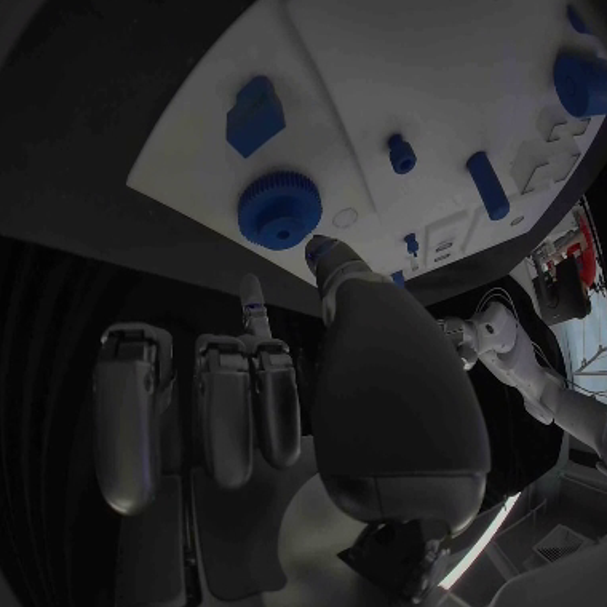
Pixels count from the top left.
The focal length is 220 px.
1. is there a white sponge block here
No.
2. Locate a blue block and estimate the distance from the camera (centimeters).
(254,112), 7 centimetres
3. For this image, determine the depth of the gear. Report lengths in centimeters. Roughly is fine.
13
